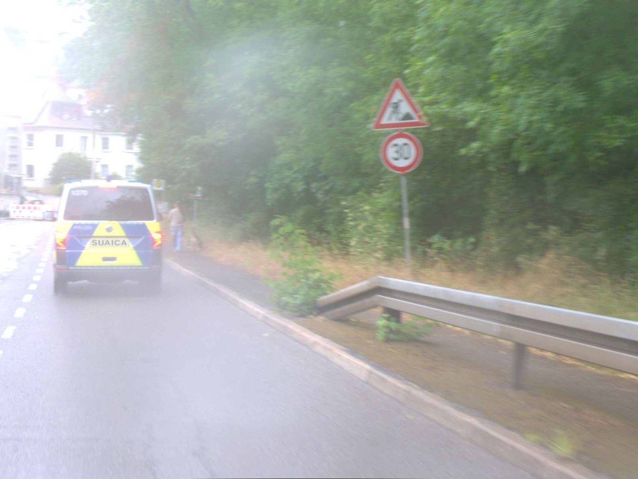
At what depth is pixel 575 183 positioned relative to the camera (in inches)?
710

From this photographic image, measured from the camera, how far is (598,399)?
32.6ft

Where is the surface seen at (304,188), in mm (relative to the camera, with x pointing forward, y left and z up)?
(32708, 345, 1205)

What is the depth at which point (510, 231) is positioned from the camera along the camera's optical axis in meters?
20.8

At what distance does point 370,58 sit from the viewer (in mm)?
26456

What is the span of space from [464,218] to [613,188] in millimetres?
5175

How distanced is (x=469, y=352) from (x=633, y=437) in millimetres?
5273

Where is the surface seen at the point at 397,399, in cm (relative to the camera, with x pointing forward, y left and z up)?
(1084, -63, -126)

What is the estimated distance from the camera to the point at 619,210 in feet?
53.1

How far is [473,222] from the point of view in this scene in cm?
2221

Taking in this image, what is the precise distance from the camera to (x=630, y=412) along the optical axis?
9392 mm

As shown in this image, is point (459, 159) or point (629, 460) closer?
point (629, 460)

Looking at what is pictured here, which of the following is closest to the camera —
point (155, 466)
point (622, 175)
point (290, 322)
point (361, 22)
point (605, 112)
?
point (155, 466)

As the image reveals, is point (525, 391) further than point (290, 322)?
No

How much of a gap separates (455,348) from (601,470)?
21.3 feet

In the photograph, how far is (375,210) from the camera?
24706mm

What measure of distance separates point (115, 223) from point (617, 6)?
421 inches

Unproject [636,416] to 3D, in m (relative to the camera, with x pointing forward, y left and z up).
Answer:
(9.27, -2.15, -1.19)

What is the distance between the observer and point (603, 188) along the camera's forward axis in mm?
17999

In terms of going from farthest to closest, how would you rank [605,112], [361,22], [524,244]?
[361,22], [524,244], [605,112]

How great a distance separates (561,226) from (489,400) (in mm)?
10859

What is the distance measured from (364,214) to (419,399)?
61.7ft

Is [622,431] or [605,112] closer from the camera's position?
[622,431]
